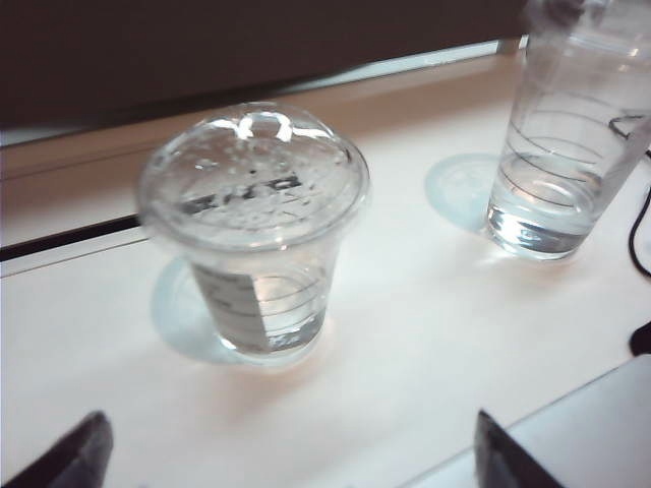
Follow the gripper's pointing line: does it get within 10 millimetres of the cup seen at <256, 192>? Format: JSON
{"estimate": false}
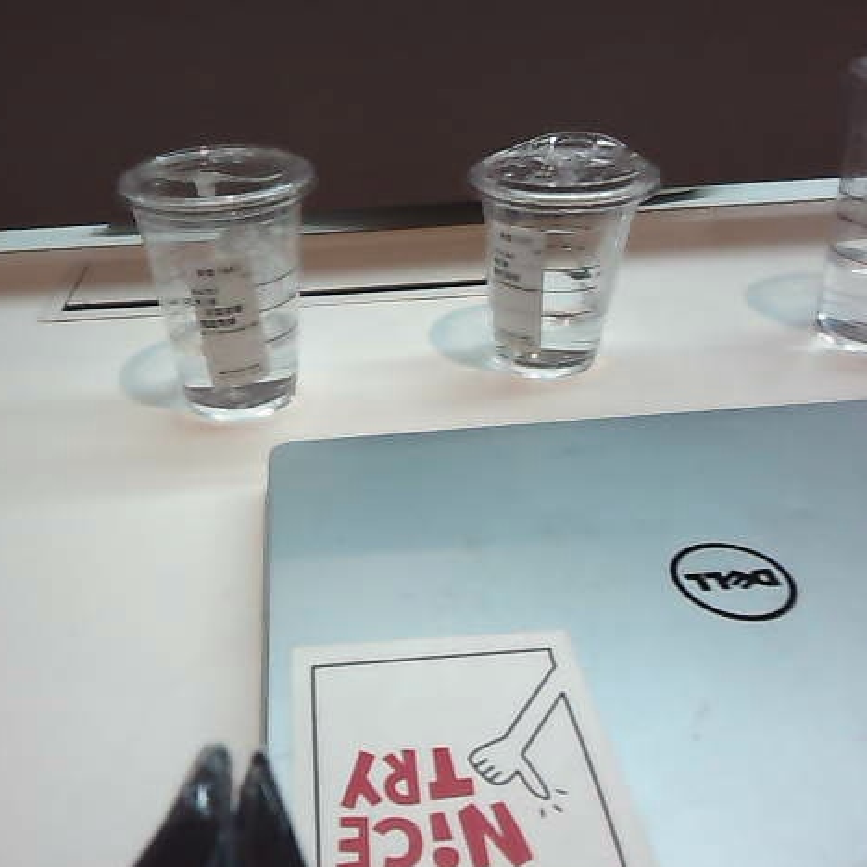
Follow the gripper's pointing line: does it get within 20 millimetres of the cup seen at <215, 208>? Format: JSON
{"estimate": false}
